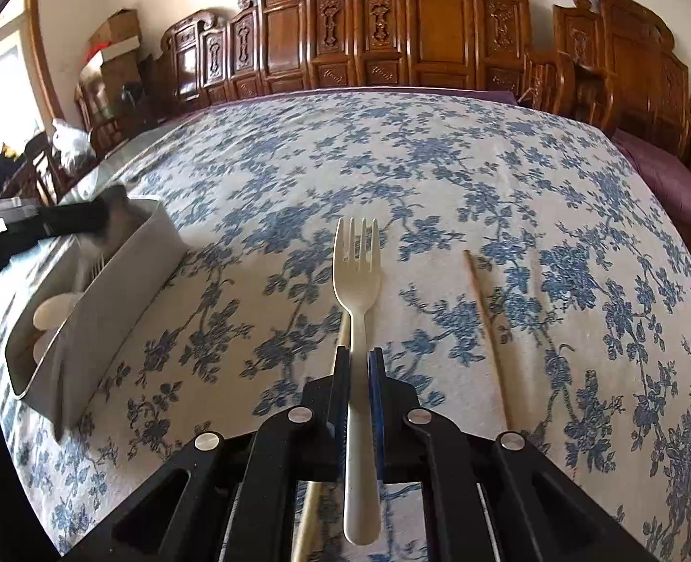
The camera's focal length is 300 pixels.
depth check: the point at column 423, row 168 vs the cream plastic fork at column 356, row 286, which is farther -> The point at column 423, row 168
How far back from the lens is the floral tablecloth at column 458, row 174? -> 26.8 cm
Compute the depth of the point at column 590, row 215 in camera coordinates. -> 21.0 cm
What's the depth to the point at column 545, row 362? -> 13.5 cm
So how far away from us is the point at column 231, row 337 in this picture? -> 17.8 cm
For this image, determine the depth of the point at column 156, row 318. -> 19.9 cm
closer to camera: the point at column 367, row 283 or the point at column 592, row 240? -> The point at column 367, row 283
